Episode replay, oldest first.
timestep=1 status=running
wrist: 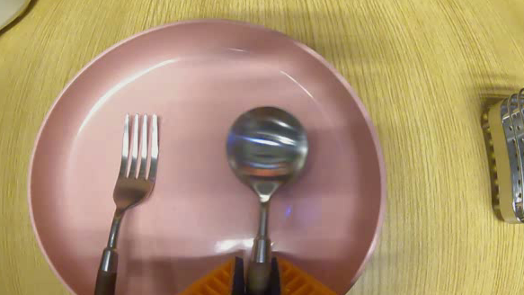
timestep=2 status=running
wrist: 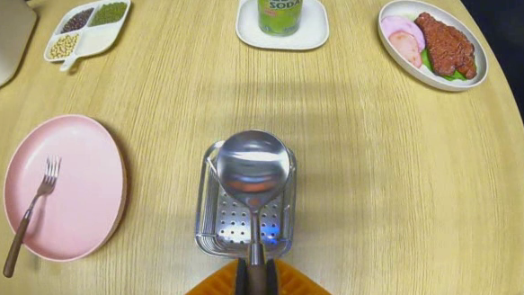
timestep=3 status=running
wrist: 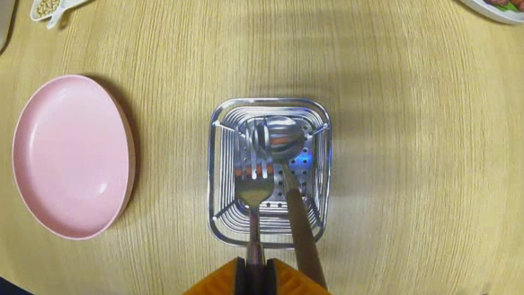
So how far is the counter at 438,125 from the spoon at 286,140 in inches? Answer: Around 5.9 in.
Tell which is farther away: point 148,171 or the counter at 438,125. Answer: Point 148,171.
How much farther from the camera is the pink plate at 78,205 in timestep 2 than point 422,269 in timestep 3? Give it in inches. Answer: 2.4 in.
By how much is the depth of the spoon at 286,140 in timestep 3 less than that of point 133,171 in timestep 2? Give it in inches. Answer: 2.9 in.
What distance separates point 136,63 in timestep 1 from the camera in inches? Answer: Around 6.9 in.
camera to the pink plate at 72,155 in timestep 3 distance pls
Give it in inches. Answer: Around 11.9 in.
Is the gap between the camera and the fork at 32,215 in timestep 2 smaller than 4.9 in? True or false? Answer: False.
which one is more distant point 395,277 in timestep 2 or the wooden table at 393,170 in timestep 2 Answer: The wooden table at 393,170 in timestep 2.
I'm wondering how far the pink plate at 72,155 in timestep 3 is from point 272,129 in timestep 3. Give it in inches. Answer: Around 9.5 in.
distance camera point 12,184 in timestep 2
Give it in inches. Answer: Around 11.7 in.
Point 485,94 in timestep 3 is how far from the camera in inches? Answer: Around 9.4 in.
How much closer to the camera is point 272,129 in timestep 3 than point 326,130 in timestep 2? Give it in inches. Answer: 3.3 in.
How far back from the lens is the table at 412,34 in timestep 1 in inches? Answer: Around 7.8 in.
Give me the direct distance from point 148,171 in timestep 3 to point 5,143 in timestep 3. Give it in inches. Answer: Around 11.2 in.
